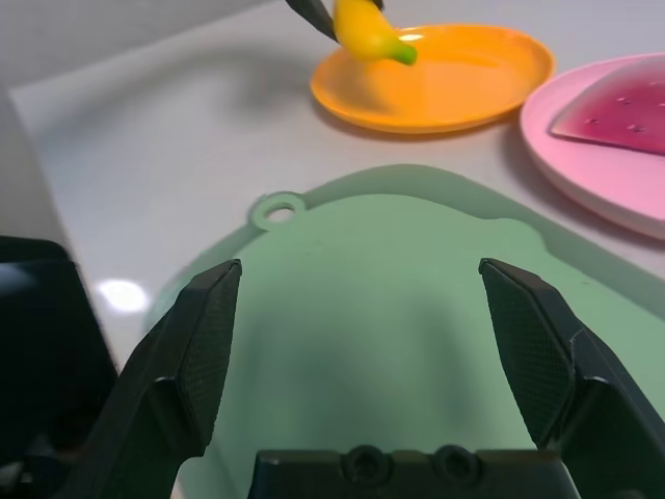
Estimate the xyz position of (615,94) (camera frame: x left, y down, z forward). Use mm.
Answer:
(-186, -100, 260)

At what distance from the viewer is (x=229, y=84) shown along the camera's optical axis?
17.99 inches

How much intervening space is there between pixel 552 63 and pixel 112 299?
360 millimetres

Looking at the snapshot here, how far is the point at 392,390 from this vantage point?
17.1cm

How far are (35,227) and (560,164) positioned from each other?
1.179 m

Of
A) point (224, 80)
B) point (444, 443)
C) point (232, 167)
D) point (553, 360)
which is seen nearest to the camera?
point (553, 360)

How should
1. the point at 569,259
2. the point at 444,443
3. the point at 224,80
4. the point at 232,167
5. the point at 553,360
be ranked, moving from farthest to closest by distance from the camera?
the point at 224,80
the point at 232,167
the point at 569,259
the point at 444,443
the point at 553,360

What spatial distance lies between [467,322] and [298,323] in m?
0.080

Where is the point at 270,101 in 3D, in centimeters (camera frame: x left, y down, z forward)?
(5.5, -14.7, 40.6)

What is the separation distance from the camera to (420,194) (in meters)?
0.262

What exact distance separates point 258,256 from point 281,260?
1.5 cm

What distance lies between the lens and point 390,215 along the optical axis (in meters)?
0.247

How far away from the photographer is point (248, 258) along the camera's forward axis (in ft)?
0.791

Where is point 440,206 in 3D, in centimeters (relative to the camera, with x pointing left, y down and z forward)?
(-6.8, -2.6, 24.6)

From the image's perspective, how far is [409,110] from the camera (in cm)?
33.7

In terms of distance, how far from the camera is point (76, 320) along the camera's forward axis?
469 mm

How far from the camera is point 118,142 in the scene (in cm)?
39.7

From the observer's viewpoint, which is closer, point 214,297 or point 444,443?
point 214,297

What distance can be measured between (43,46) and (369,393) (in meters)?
0.820

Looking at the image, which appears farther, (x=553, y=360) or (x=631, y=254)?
(x=631, y=254)

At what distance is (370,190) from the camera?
273 millimetres

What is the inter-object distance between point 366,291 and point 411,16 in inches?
16.95

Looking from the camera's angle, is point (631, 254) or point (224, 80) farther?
point (224, 80)
